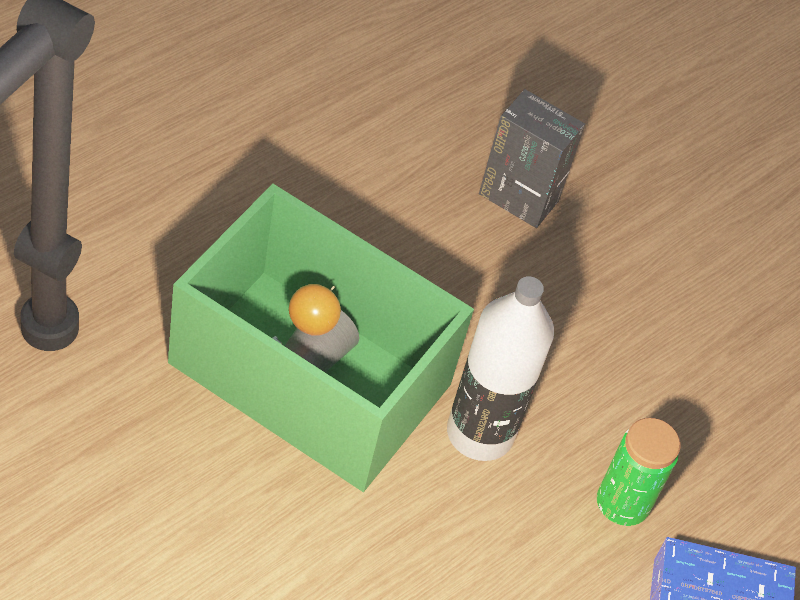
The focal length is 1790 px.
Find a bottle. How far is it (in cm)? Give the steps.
Pixel: (501, 372)
Endpoints: (468, 355), (536, 380)
Span in pixels = sqrt((536 - 468)^2 + (380 - 355)^2) = 72 px
Physical span: about 8.6 cm
Distance = focal length * physical span / span in pixels = 1790 * 8.6 / 72 = 213.8 cm
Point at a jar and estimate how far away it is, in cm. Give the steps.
Pixel: (638, 471)
Endpoints: (613, 458), (664, 484)
Span in pixels = sqrt((664 - 613)^2 + (484 - 458)^2) = 57 px
Physical span: about 6.7 cm
Distance = focal length * physical span / span in pixels = 1790 * 6.7 / 57 = 210.4 cm
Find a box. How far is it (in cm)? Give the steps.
Pixel: (531, 158)
Endpoints: (492, 145), (568, 171)
Span in pixels = sqrt((568 - 492)^2 + (171 - 145)^2) = 80 px
Physical span: about 10.8 cm
Distance = focal length * physical span / span in pixels = 1790 * 10.8 / 80 = 241.7 cm
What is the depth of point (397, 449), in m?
2.225
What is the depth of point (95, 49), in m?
2.542
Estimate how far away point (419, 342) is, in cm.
225.4
